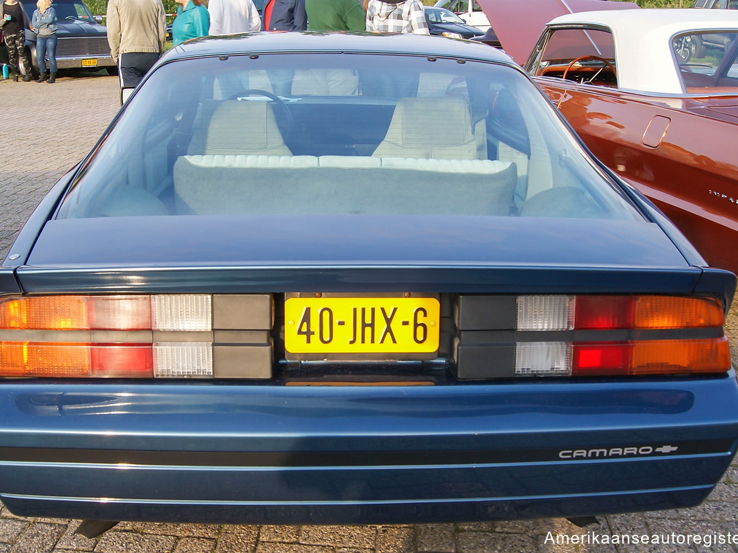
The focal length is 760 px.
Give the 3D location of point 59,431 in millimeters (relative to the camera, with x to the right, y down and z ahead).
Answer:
(-665, 334, 1618)

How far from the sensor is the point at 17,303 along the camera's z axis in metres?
1.68

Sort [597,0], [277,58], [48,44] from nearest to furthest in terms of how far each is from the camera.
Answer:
[277,58]
[597,0]
[48,44]

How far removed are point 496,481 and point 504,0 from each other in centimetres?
581

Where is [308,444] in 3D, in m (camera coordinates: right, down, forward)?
(-0.13, 0.36, 1.61)

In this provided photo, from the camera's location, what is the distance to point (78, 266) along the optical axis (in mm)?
1654

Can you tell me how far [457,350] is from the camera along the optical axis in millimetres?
1698

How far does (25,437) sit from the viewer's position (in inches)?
63.9

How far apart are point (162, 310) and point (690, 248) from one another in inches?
50.0

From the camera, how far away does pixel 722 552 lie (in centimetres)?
216

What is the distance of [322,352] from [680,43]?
3.73 m

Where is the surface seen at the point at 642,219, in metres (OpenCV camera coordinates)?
(0.74, -0.15, 2.05)

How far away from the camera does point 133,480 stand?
165 cm

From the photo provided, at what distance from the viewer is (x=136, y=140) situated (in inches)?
93.4

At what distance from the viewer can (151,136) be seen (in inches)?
94.4

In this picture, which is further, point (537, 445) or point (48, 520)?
point (48, 520)

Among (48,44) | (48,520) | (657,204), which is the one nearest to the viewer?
(48,520)

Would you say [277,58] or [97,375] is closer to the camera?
[97,375]

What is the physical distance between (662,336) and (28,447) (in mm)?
1437

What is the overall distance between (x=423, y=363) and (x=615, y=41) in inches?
146

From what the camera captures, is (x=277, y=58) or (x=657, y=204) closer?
(x=277, y=58)

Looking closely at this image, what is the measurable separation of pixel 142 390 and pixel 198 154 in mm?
935

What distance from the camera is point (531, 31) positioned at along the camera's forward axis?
6493 millimetres
